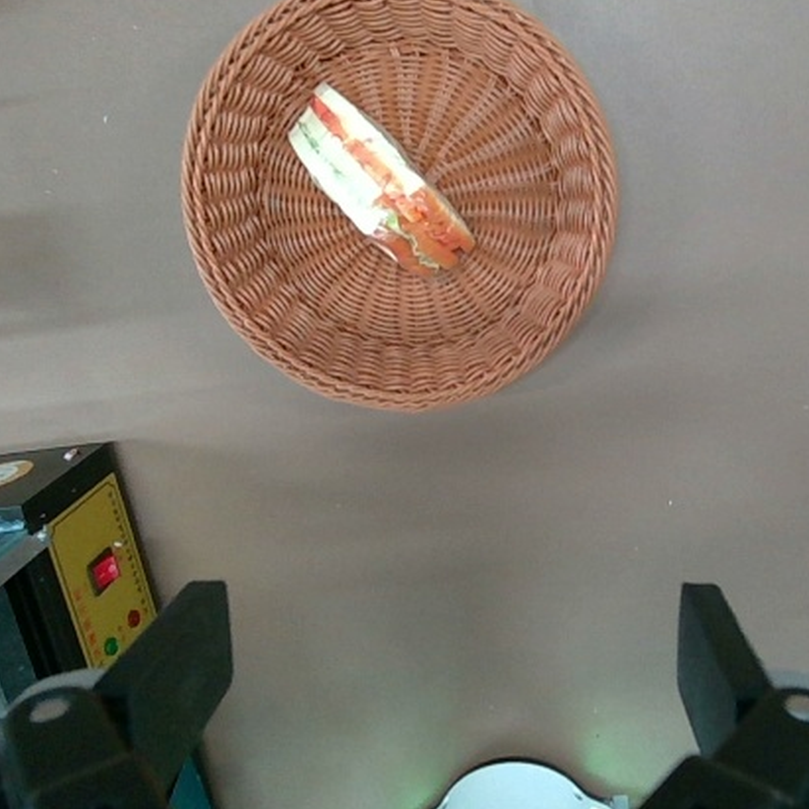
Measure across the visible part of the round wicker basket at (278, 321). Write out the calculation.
Actual size: about 29.2 cm
Edge pixels: (182, 189), (617, 189)
Size in pixels = 617 - 182 = 435 px
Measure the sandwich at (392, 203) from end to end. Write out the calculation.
Actual size: about 14.7 cm
Edge pixels: (305, 109), (451, 266)
Size in pixels = sqrt((451 - 305)^2 + (266 - 109)^2) = 214 px
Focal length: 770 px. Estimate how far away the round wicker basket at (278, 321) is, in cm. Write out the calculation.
Depth = focal length * actual size / size in pixels = 770 * 29.2 / 435 = 51.7 cm
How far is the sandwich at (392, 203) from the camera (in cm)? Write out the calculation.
Depth = focal length * actual size / size in pixels = 770 * 14.7 / 214 = 52.9 cm
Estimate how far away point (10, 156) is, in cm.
56.3
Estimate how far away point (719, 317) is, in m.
0.587
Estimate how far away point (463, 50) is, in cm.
52.4
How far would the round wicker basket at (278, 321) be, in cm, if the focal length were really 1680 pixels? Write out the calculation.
Depth = focal length * actual size / size in pixels = 1680 * 29.2 / 435 = 112.8 cm
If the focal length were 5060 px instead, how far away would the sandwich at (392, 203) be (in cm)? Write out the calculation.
Depth = focal length * actual size / size in pixels = 5060 * 14.7 / 214 = 347.6 cm
